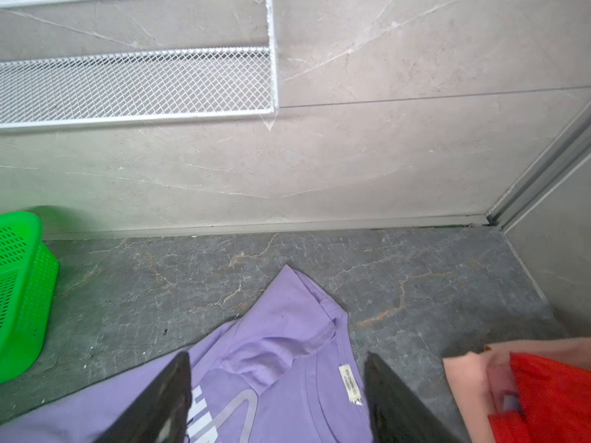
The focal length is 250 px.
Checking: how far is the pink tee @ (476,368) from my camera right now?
12.9 inches
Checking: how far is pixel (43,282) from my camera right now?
14.9 inches
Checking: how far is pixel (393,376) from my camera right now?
3.1 inches
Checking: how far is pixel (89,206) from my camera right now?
17.7 inches
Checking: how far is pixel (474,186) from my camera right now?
18.7 inches
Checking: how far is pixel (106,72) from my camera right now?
9.5 inches
